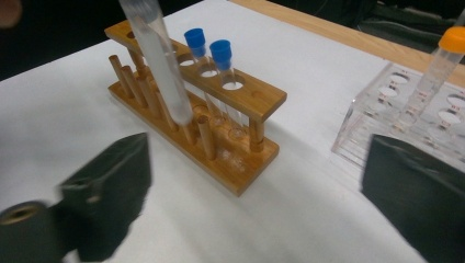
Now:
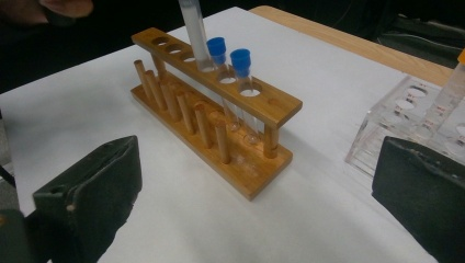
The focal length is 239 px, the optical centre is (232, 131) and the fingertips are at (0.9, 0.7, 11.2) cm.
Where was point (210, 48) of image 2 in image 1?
[188, 40]
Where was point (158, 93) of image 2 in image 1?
[137, 90]
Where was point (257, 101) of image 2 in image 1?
[240, 94]
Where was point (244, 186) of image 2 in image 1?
[231, 182]
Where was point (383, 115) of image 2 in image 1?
[367, 103]
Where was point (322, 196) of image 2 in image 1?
[310, 187]
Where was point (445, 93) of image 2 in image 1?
[427, 79]
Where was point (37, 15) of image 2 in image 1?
out of view
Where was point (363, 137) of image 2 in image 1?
[348, 126]
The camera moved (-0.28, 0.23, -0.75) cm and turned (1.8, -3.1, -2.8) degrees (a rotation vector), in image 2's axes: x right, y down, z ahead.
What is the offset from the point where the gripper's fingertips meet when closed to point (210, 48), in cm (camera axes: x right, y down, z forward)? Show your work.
Same point in image 1: (188, 40)
Lens distortion: small
Corrected for the turn = (188, 40) rotated by (-1.8, 3.1, 2.8) degrees = (206, 47)
Parallax in x = 206 − 210 = -4 px, too small to triangulate
Estimated depth ≈ 20.9 cm
Right of the camera = (x − centre x) × depth ÷ focal length = (210 − 232) × 20.9 ÷ 239 = -1.9 cm
Down from the camera = (y − centre y) × depth ÷ focal length = (48 − 131) × 20.9 ÷ 239 = -7.3 cm
From the fingertips = (right, down, depth) − fingertips = (-1.9, -7.3, 20.9) − (0.9, 0.7, 11.2) = (-2.8, -8.0, 9.7) cm
Between the fingers? no
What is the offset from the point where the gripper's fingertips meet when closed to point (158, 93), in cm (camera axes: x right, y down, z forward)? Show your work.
Same point in image 1: (137, 90)
Lens distortion: small
Corrected for the turn = (137, 90) rotated by (-1.8, 3.1, 2.8) degrees = (154, 94)
Parallax in x = 154 − 158 = -4 px, too small to triangulate
Estimated depth ≈ 29.2 cm
Right of the camera = (x − centre x) × depth ÷ focal length = (158 − 232) × 29.2 ÷ 239 = -9.0 cm
Down from the camera = (y − centre y) × depth ÷ focal length = (93 − 131) × 29.2 ÷ 239 = -4.6 cm
From the fingertips = (right, down, depth) − fingertips = (-9.0, -4.6, 29.2) − (0.9, 0.7, 11.2) = (-9.9, -5.3, 18.0) cm
Between the fingers? no
